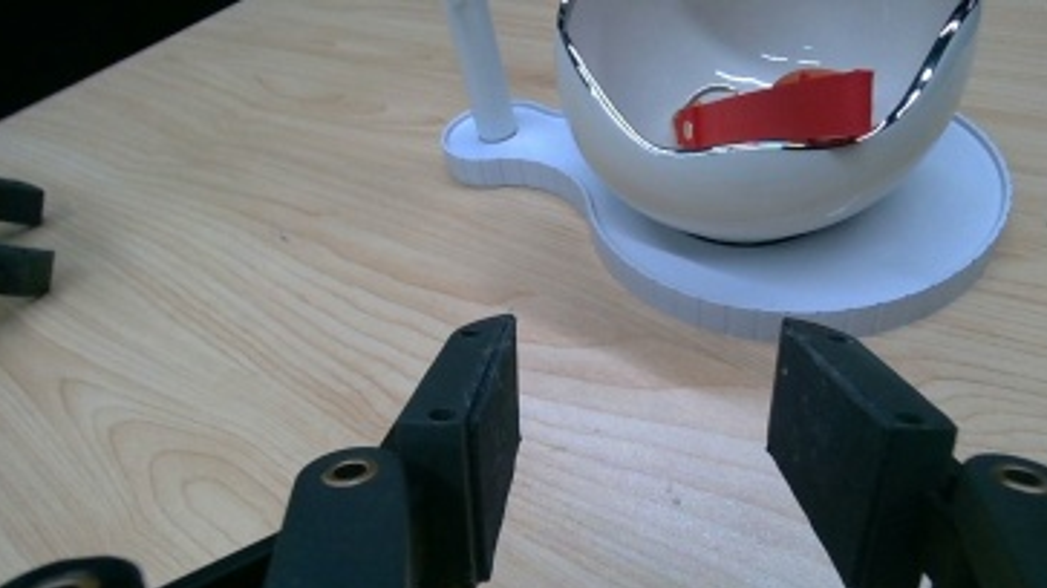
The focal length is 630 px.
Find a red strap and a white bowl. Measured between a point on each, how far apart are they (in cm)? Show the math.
Red strap: pixel (814, 108), depth ≈ 17.1 cm
White bowl: pixel (644, 50), depth ≈ 25.9 cm
Gap across the image ≈ 7.0 cm
Depth gap = 25.9 - 17.1 = 8.8 cm
Distance = √(gap across the image² + depth gap²) = √(7.0² + 8.8²) = 11.2 cm
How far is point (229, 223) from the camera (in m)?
0.320
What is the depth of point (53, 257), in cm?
29.9
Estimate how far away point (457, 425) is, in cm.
7.2
